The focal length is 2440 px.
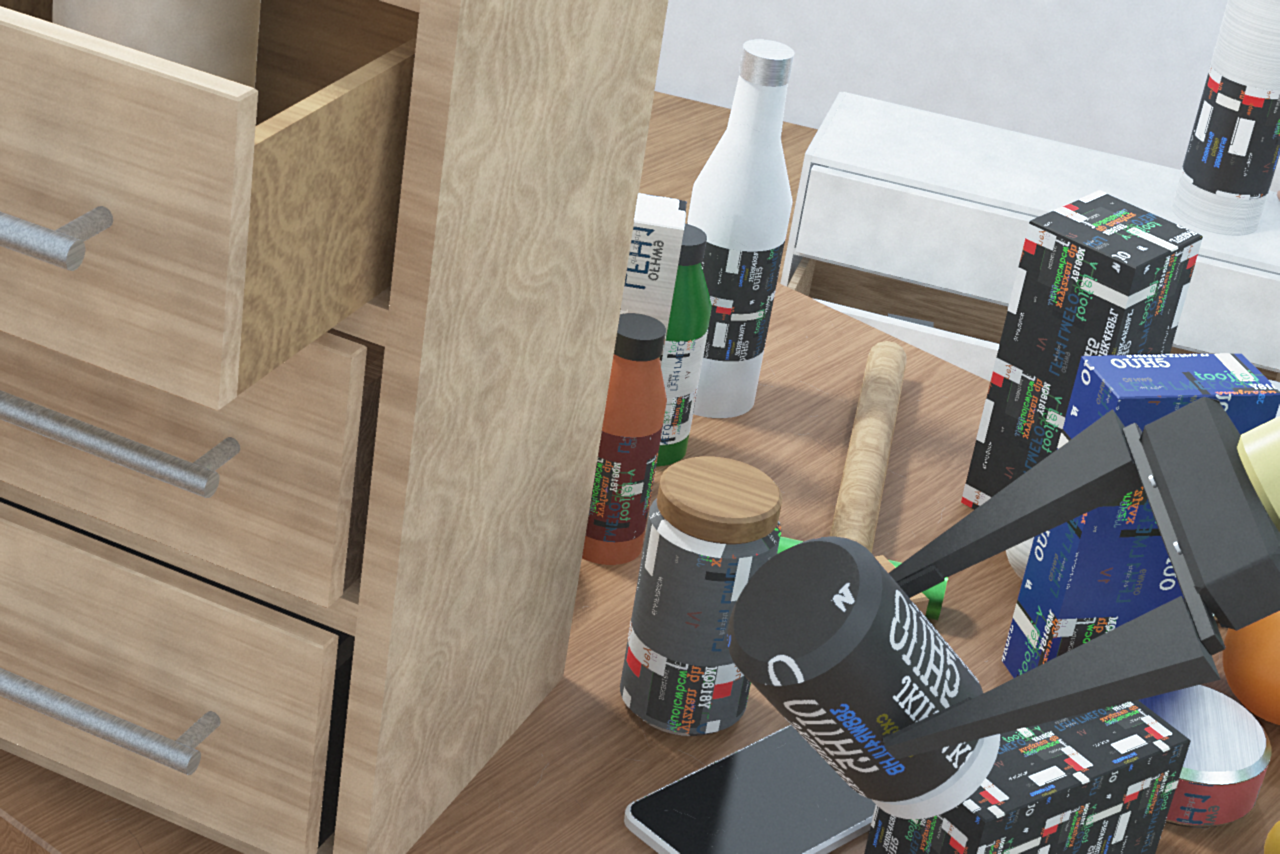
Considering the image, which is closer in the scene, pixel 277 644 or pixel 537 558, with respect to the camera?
pixel 277 644

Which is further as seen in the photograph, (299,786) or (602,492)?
(602,492)

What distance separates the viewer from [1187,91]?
146.09 inches

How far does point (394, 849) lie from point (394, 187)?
32.6 cm

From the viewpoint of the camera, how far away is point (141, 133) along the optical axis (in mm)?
818

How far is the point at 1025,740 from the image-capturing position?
3.694 ft

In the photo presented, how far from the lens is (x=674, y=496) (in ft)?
3.821

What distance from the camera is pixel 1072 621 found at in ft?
4.132

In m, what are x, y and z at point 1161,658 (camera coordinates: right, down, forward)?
(0.179, 0.080, 0.841)

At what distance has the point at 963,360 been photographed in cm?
239.3

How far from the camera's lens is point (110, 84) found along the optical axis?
81.5cm

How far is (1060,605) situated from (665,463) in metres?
0.288

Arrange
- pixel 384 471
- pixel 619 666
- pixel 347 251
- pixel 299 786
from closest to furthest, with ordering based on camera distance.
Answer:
pixel 347 251, pixel 384 471, pixel 299 786, pixel 619 666

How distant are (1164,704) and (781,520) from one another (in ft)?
0.873

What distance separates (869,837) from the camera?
3.732 ft

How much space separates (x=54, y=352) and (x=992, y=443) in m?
0.618

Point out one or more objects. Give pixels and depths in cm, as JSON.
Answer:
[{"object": "phone", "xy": [754, 804], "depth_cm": 116.7}]

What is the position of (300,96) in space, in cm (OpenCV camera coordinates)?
(-14.5, -14.1, 104.2)
